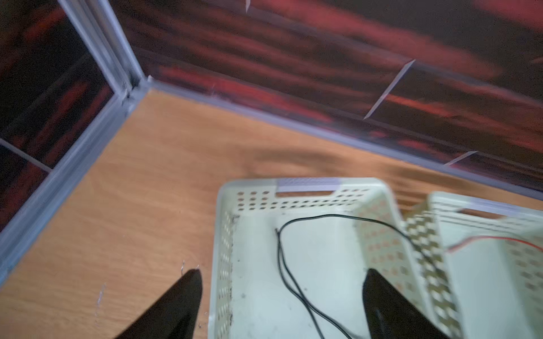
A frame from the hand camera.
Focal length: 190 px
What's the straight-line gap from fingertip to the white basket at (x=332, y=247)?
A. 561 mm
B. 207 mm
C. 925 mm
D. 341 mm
B
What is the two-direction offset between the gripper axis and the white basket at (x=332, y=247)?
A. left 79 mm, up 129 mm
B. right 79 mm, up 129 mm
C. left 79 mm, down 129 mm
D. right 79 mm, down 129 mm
D
